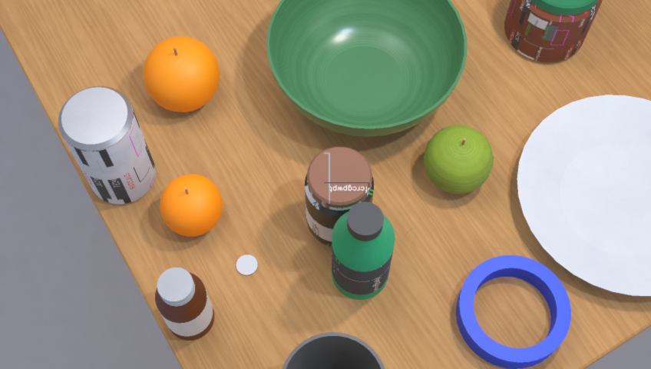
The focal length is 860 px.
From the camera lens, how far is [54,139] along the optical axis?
1949mm

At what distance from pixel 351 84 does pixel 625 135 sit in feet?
0.940

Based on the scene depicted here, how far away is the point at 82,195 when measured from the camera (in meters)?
1.889

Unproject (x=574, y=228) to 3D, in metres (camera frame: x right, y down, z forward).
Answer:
(0.243, 0.043, 0.841)

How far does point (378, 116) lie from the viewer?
2.931 ft

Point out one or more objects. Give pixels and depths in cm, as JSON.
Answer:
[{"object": "bottle", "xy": [361, 251], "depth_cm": 72.3}]

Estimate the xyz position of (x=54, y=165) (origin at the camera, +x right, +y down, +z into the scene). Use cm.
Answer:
(-60.3, -4.2, 192.0)

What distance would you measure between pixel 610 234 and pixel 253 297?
0.351m

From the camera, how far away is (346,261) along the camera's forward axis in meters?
0.735

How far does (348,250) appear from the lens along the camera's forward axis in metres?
0.728

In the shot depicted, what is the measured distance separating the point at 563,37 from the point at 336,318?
36.9cm

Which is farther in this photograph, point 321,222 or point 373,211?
point 321,222

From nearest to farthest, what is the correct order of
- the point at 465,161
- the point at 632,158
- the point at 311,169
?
the point at 311,169
the point at 465,161
the point at 632,158

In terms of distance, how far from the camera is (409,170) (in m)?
0.873

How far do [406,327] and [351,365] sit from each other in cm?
8.8

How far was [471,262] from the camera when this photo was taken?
83.1cm

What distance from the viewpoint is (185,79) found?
84.6 centimetres

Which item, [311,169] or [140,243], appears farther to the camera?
[140,243]
